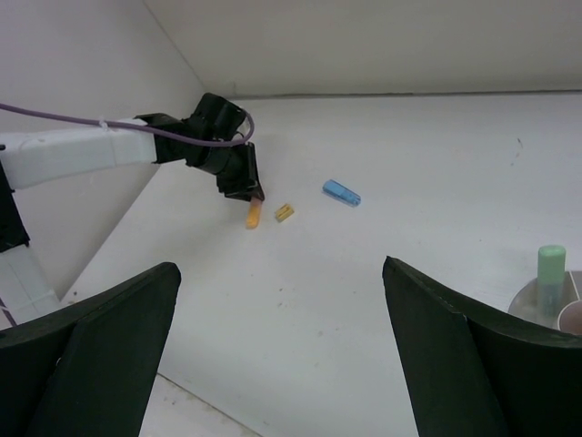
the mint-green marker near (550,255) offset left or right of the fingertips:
26.2 cm to the right
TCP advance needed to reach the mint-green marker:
11.8 cm
